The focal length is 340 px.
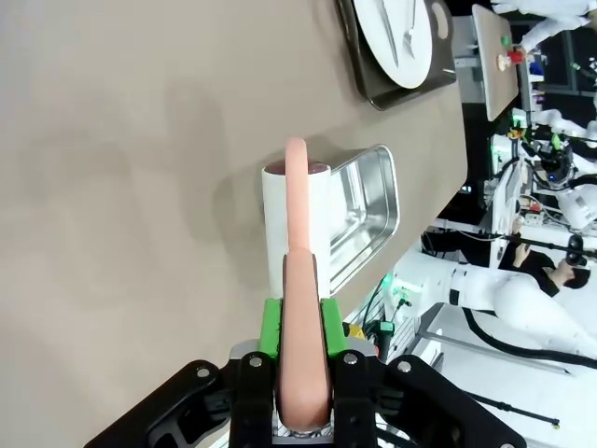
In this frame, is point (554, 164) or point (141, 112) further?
point (554, 164)

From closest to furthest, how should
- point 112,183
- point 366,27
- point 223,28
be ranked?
point 112,183 → point 223,28 → point 366,27

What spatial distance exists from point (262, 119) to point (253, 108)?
0.61 inches

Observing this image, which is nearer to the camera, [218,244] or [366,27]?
[218,244]

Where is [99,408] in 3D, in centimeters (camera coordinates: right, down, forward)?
(-18.1, 16.3, 24.0)

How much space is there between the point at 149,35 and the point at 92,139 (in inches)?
3.96

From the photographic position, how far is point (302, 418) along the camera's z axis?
96mm

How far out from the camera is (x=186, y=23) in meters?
0.254

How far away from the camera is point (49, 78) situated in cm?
18.4

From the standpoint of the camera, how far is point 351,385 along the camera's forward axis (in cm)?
9.5

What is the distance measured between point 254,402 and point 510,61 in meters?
2.463

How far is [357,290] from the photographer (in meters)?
0.507

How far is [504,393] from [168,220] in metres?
2.374

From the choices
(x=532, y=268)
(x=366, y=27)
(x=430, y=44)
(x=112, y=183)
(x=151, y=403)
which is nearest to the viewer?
(x=151, y=403)

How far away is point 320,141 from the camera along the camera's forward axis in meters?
0.400

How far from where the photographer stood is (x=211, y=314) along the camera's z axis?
323mm

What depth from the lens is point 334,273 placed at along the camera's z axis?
1.292ft

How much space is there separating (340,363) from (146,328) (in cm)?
22.7

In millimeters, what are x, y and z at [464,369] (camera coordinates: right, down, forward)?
(1164, 982, 2044)

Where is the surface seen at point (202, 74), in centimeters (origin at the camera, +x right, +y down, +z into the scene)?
(-8.7, -14.1, 27.8)

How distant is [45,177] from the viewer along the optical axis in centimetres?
19.7

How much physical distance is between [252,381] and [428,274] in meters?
0.805

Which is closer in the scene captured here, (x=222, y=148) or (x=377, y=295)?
(x=222, y=148)
